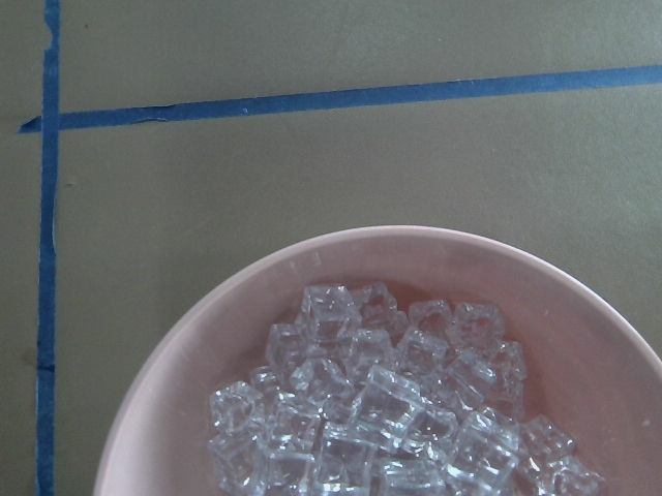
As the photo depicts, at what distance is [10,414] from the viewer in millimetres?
261

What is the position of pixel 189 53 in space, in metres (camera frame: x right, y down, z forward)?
(-0.083, -0.113, 0.280)

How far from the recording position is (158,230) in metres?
0.27

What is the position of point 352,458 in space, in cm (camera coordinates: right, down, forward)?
(0.8, 8.9, 20.0)

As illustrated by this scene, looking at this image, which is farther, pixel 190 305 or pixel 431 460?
pixel 190 305

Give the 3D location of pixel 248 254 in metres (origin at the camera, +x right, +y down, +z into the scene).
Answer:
(-0.046, 0.005, 0.266)

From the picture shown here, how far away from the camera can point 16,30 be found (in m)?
0.29

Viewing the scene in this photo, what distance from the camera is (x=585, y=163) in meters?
0.26

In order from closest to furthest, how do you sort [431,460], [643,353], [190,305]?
[643,353]
[431,460]
[190,305]

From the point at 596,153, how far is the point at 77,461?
329 millimetres

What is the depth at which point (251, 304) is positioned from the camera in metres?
0.18

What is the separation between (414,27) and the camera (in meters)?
0.28

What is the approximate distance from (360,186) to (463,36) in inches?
4.17

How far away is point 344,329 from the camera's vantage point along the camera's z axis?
8.29 inches

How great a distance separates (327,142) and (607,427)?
7.51 inches

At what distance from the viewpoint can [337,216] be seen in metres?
0.27

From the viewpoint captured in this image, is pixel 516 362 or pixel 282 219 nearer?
pixel 516 362

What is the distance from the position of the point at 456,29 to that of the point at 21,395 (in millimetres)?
319

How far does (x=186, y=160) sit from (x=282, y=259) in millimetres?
138

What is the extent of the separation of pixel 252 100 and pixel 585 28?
19.5 cm

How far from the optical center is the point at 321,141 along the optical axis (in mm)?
271

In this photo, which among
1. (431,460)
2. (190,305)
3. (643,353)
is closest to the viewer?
(643,353)

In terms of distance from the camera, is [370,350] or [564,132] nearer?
[370,350]
